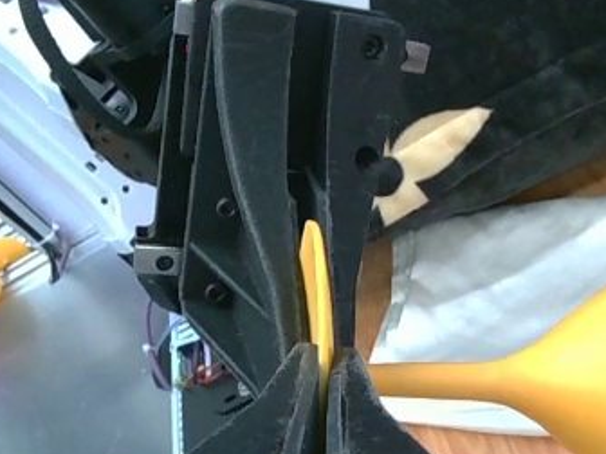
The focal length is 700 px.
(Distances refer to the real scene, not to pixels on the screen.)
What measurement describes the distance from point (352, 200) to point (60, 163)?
1.231 ft

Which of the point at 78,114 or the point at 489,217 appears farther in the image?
the point at 489,217

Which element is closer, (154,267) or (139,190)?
(154,267)

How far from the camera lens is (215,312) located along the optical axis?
22.3 cm

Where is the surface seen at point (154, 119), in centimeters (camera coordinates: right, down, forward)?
(-6.5, -4.7, 32.1)

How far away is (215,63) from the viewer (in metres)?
0.196

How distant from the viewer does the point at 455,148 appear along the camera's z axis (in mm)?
485

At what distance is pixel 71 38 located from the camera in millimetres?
354

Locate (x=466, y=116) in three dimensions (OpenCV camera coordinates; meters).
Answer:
(0.113, -0.076, 0.484)

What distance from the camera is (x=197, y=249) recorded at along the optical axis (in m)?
0.216

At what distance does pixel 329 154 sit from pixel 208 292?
0.062 m

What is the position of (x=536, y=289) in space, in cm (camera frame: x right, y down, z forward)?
(17.3, 4.6, 50.6)

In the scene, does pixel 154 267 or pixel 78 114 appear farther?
pixel 78 114

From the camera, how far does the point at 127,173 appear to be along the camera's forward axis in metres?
0.362

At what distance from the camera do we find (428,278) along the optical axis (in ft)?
1.806

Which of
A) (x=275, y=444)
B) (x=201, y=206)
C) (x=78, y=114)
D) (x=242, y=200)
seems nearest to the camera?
(x=275, y=444)

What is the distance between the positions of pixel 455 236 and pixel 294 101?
1.266 ft

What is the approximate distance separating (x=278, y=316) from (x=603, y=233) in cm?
39.9

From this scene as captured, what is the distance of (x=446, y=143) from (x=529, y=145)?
0.207 ft

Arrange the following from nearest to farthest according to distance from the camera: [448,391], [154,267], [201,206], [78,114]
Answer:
[448,391], [201,206], [154,267], [78,114]

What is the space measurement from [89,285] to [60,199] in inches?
5.07

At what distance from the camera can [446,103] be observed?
1.597 feet

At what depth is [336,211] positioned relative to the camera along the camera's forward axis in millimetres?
194
